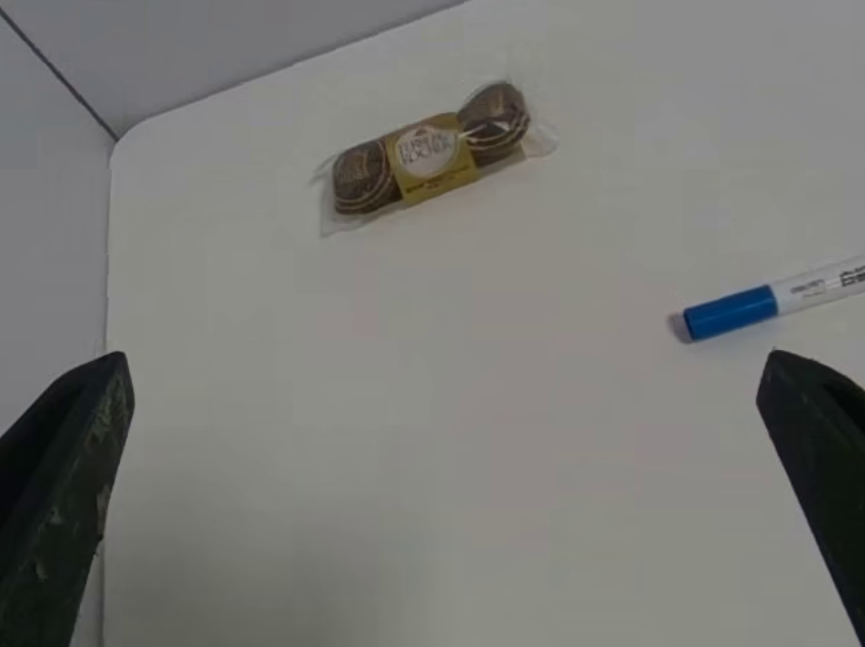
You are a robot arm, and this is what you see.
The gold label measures 41 mm across.
